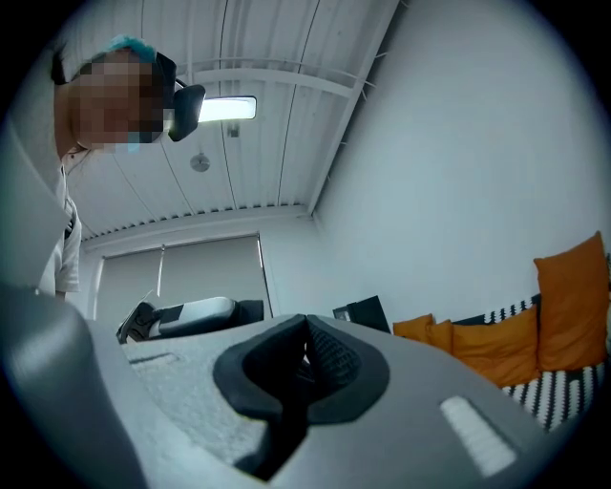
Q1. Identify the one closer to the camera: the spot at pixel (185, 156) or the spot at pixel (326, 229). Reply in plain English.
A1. Of the two, the spot at pixel (185, 156) and the spot at pixel (326, 229), the one nearest the camera is the spot at pixel (185, 156).

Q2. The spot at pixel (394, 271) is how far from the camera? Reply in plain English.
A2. The depth of the spot at pixel (394, 271) is 1.31 metres.

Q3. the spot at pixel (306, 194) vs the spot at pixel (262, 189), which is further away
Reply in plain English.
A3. Ranking the spot at pixel (306, 194) and the spot at pixel (262, 189) by depth, the farther comes out as the spot at pixel (306, 194).

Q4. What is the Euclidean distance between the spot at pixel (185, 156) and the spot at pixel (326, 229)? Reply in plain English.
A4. The straight-line distance between the spot at pixel (185, 156) and the spot at pixel (326, 229) is 2.43 metres.

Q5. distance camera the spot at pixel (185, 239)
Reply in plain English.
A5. The z-distance from the camera to the spot at pixel (185, 239) is 2.14 metres.

